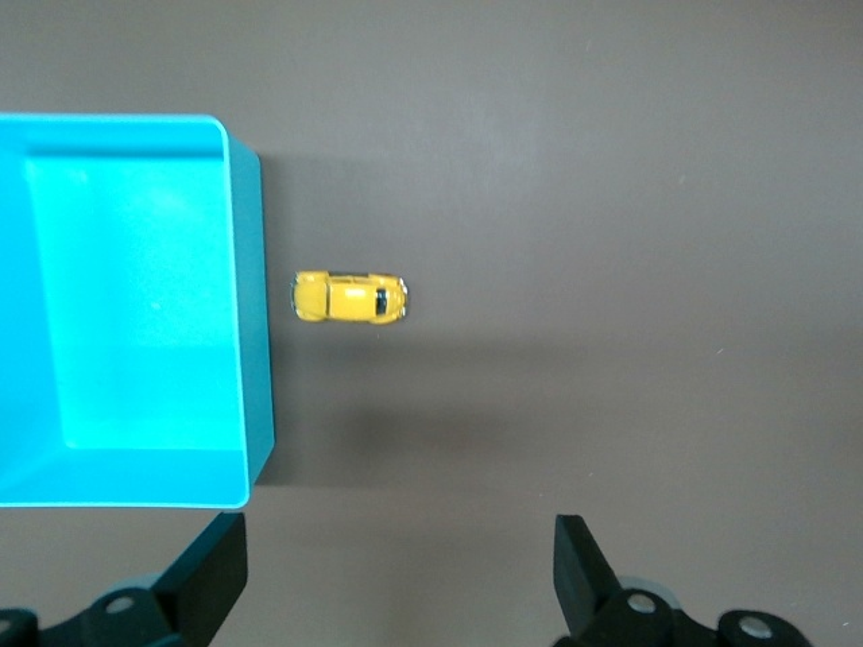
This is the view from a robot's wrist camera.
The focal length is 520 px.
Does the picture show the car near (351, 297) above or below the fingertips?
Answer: In the picture, the car near (351, 297) is above the fingertips.
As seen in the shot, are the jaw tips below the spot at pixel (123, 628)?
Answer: No.
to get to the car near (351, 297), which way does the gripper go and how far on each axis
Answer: The move is 0.067 metres left, 0.064 metres up and 0.321 metres forward.
